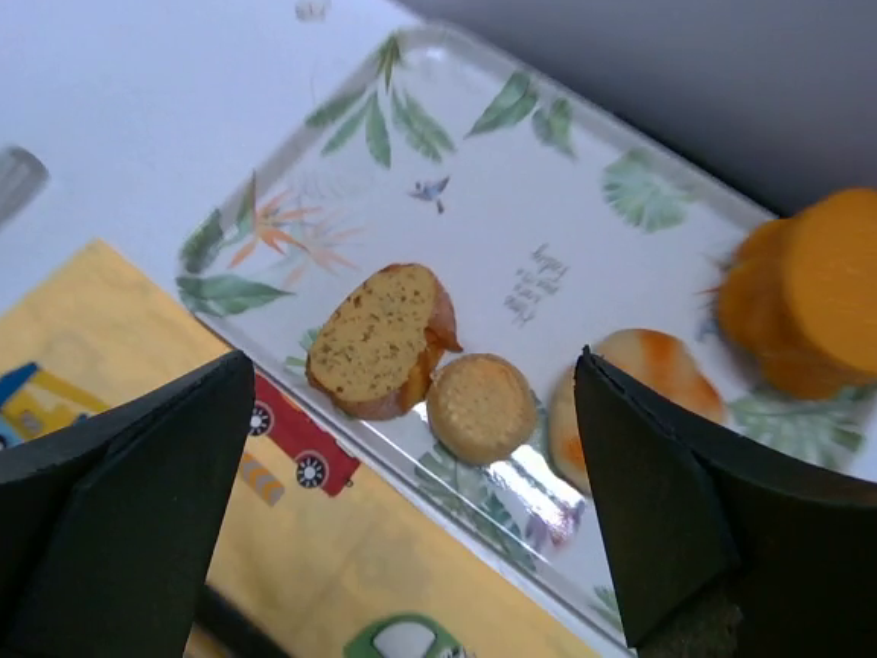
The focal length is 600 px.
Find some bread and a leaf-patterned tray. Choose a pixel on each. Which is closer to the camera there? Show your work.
Bread: pixel (375, 354), depth ≈ 37.9 cm
Leaf-patterned tray: pixel (565, 230), depth ≈ 44.0 cm
Comparison: 37.9 < 44.0
Closer to the camera: bread
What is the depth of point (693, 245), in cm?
43.9
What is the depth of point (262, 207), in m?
0.44
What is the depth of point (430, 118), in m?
0.47
